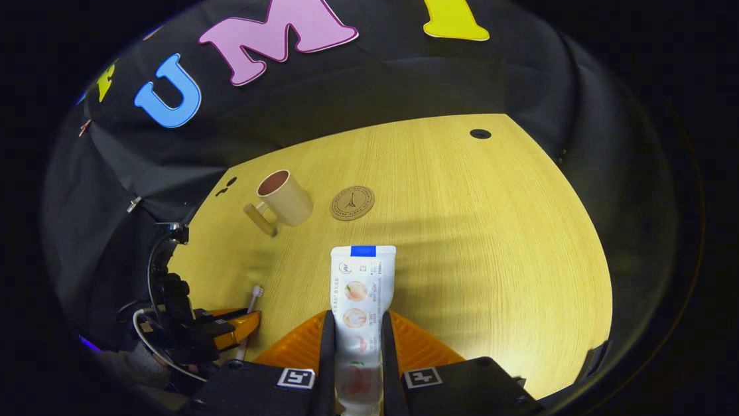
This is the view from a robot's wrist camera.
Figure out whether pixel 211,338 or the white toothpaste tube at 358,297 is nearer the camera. the white toothpaste tube at 358,297
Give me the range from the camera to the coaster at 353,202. 0.411 m
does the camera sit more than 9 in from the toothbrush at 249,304 yep
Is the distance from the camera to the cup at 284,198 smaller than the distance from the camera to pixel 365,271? nope
